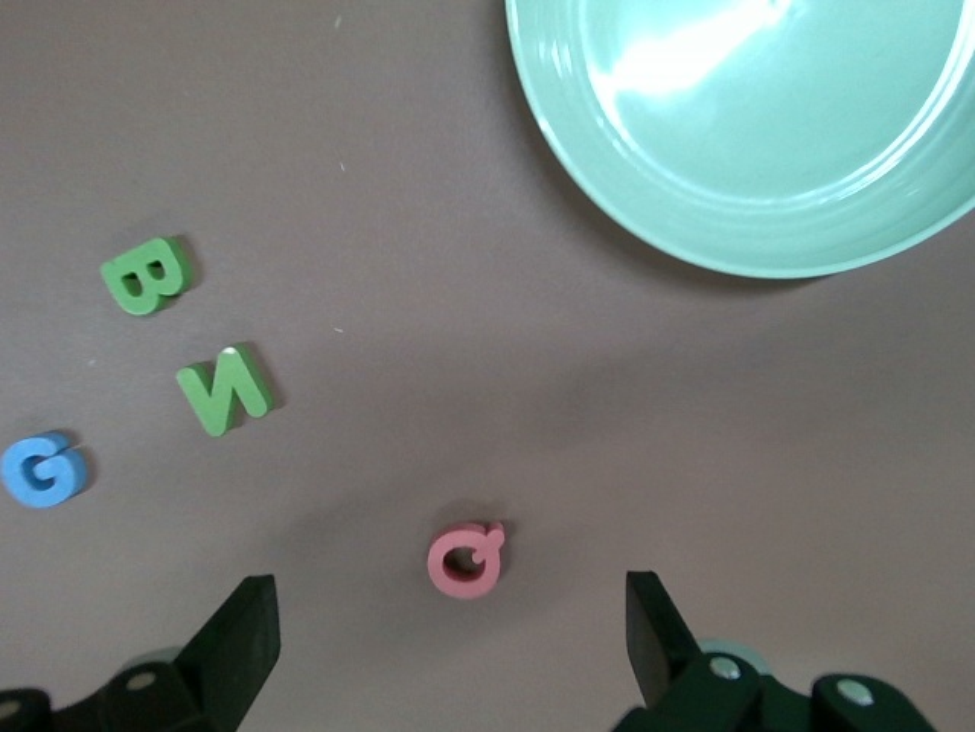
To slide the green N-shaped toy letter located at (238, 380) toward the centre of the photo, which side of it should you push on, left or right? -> left
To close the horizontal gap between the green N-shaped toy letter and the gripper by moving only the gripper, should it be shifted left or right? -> left
